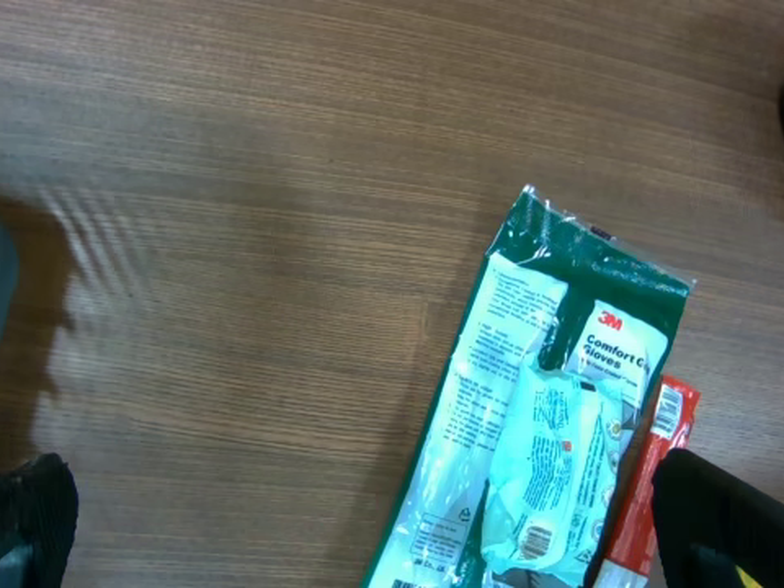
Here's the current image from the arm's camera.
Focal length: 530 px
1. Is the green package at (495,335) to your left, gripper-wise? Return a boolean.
false
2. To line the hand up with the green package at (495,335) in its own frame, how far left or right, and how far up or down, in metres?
0.07 right; 0.09 down
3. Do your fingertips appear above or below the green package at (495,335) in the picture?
below
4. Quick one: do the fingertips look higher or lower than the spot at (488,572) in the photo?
higher
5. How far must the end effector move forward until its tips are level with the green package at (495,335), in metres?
0.20
